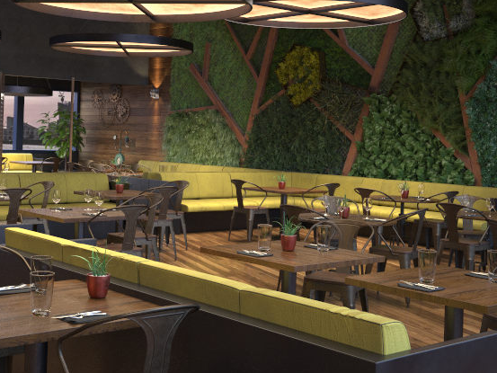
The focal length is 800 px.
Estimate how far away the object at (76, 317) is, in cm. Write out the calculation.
Opposite edges: (56, 319), (104, 311)
Actual size ≈ 20.5 cm
Size in pixels = √((104 - 56)² + (319 - 311)²) = 49 px
Distance = focal length · actual size / size in pixels = 800 · 20.5 / 49 = 334.7 cm
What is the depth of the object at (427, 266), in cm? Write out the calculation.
Opposite edges: (427, 248), (425, 283)
Actual size ≈ 19.6 cm
Size in pixels = √((427 - 425)² + (283 - 248)²) = 35 px
Distance = focal length · actual size / size in pixels = 800 · 19.6 / 35 = 448.0 cm
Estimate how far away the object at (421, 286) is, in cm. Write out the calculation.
Opposite edges: (398, 282), (442, 290)
Actual size ≈ 24.0 cm
Size in pixels = √((442 - 398)² + (290 - 282)²) = 45 px
Distance = focal length · actual size / size in pixels = 800 · 24.0 / 45 = 426.7 cm
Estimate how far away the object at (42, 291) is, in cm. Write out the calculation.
Opposite edges: (42, 270), (41, 316)
Actual size ≈ 19.4 cm
Size in pixels = √((42 - 41)² + (316 - 270)²) = 46 px
Distance = focal length · actual size / size in pixels = 800 · 19.4 / 46 = 337.4 cm
